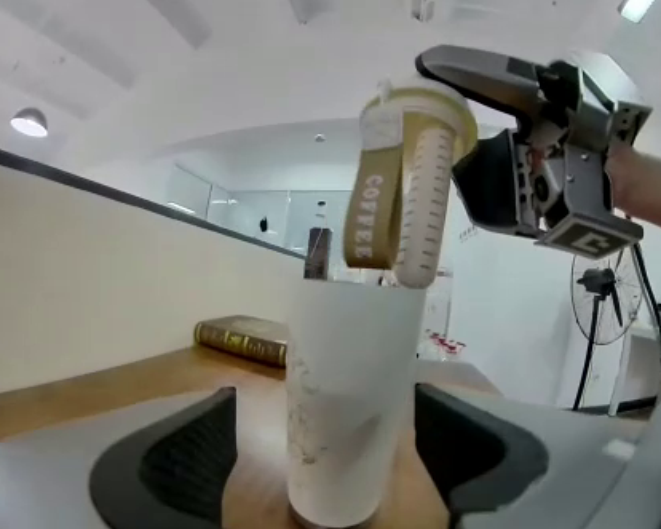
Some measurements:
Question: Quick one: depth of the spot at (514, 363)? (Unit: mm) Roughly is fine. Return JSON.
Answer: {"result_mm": 1445}

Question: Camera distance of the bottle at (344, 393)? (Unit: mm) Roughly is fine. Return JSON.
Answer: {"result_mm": 110}

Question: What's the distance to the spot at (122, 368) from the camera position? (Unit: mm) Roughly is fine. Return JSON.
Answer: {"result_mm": 294}

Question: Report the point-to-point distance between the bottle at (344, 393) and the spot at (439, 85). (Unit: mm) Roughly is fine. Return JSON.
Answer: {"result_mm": 189}

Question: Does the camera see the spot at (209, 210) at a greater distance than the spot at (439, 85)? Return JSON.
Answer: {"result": true}

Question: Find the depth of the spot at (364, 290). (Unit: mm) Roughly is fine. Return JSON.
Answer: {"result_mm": 107}

